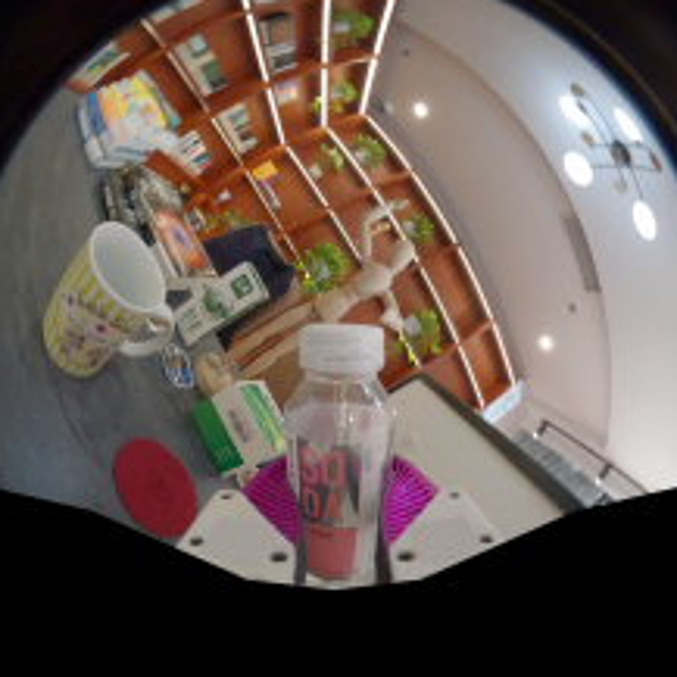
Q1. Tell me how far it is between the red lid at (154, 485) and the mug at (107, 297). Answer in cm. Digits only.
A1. 14.9

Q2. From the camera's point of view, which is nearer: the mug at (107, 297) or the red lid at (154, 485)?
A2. mug

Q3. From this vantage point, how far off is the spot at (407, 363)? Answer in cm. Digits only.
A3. 238.1

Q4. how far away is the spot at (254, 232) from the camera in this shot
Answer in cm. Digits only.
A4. 91.3

